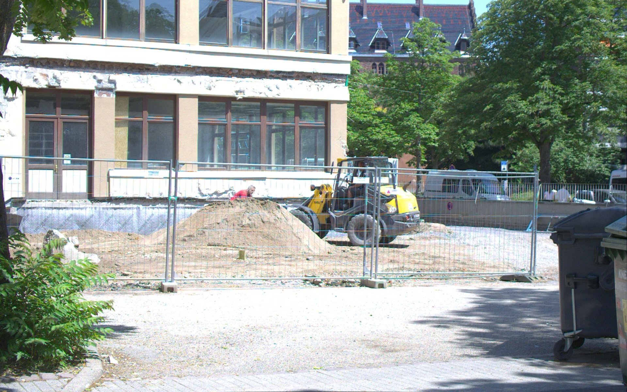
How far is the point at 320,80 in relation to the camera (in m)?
40.0

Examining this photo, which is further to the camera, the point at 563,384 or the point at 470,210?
the point at 470,210

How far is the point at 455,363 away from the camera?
10.5 metres

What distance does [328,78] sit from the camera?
4013cm

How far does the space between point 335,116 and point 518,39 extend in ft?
46.0

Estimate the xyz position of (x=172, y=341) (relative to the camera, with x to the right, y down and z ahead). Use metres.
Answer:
(-1.44, 1.55, 11.63)

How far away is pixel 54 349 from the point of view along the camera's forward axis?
29.1 ft

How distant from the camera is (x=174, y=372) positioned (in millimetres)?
9564

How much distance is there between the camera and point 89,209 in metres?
36.2

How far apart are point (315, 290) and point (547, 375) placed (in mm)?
8264

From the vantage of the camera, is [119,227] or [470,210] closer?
[119,227]

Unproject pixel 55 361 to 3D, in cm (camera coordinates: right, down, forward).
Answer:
(-200, 131, 875)

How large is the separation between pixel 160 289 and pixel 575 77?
37612mm

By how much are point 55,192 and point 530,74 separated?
23.7 m

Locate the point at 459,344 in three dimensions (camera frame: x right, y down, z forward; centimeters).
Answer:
(156, 160, 1182)

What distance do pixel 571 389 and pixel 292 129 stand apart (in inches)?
1420

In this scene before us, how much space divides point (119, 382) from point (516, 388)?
10.5 feet

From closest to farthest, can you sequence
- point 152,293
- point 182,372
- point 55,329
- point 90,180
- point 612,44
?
point 55,329 < point 182,372 < point 152,293 < point 90,180 < point 612,44

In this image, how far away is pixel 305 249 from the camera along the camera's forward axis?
91.2 feet

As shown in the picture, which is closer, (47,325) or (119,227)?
(47,325)

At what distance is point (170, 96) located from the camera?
1482 inches

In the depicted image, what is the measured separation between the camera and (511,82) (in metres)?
50.7

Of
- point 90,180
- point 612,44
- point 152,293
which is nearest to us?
point 152,293
